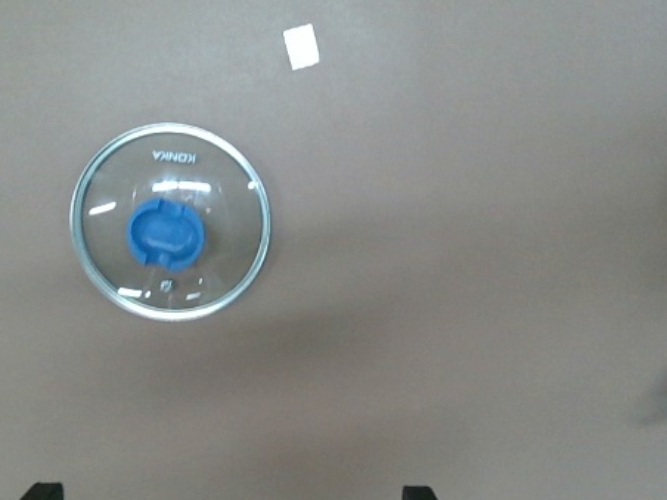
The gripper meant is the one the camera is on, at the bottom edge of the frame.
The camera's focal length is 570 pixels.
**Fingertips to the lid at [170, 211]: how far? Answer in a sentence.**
The distance from the fingertips to the lid at [170, 211] is 0.325 m.

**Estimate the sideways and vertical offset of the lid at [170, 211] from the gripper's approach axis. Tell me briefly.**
It's 0.071 m to the left and 0.091 m up.

